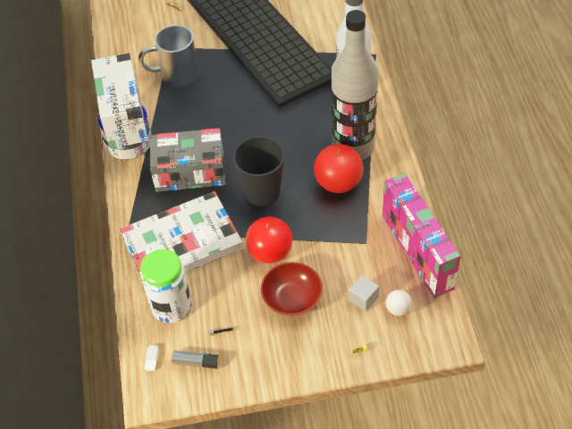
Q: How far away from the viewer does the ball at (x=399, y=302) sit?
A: 4.8 ft
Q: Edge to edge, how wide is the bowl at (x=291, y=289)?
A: 0.3 ft
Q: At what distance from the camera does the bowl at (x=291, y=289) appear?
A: 5.0 ft
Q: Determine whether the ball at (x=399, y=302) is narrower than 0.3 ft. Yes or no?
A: yes
